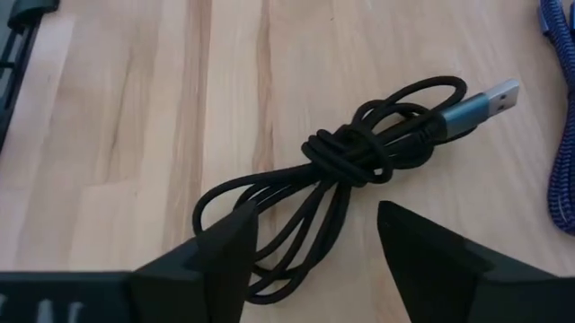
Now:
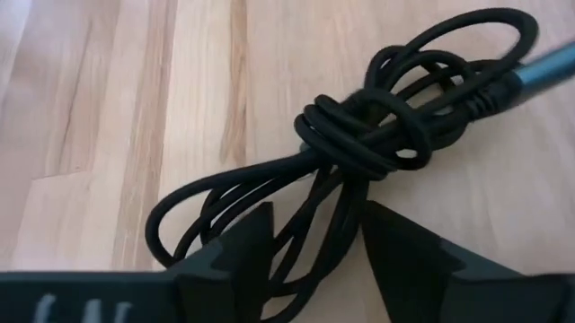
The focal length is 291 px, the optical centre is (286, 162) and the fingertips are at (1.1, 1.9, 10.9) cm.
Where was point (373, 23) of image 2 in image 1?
[373, 67]
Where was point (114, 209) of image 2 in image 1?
[161, 211]
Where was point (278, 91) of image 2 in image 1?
[298, 116]
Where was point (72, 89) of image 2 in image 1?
[117, 108]
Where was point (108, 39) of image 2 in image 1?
[148, 66]
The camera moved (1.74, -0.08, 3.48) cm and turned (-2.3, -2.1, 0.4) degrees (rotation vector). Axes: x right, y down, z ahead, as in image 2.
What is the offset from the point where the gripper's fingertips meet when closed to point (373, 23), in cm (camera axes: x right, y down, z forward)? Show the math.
In image 1: (373, 67)
Lens distortion: small
Corrected for the turn = (373, 67) rotated by (2.3, 2.1, -0.4) degrees = (385, 52)
Parallax in y = 52 - 23 = 29 px
Pixels from centre = 52 - 162 = -110 px
Depth = (focal length * move down - pixels from centre * move ahead) / parallax = (291 * (-0.08) - (-110) * 3.48) / 29 = (-23.28 - (-382.8)) / 29 = 359.52 / 29 = 12.4 cm
Right of the camera = (x - centre x) * depth / focal length = (373 - 286) * 12.4 / 291 = 3.7 cm
Down from the camera = (y - centre y) * depth / focal length = (23 - 162) * 12.4 / 291 = -5.9 cm
Offset = (right, down, depth) - fingertips = (3.7, -5.9, 12.4) - (1.1, 1.9, 10.9) = (2.6, -7.8, 1.5) cm
Between the fingers? no
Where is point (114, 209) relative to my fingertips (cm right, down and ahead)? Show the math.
In image 1: (161, 211)
Lens distortion: small
Corrected for the turn = (161, 211) rotated by (2.3, 2.1, -0.4) degrees = (174, 199)
Parallax in x = 174 - 114 = 60 px
Pixels from centre = 174 - 286 = -112 px
Depth = (focal length * move right - pixels from centre * move ahead) / parallax = (291 * 1.74 - (-112) * 3.48) / 60 = (506.34 - (-389.76)) / 60 = 896.1 / 60 = 14.9 cm
Right of the camera = (x - centre x) * depth / focal length = (114 - 286) * 14.9 / 291 = -8.8 cm
Down from the camera = (y - centre y) * depth / focal length = (209 - 162) * 14.9 / 291 = 2.4 cm
Offset = (right, down, depth) - fingertips = (-8.8, 2.4, 14.9) - (1.1, 1.9, 10.9) = (-9.9, 0.5, 4.0) cm
Between the fingers? no
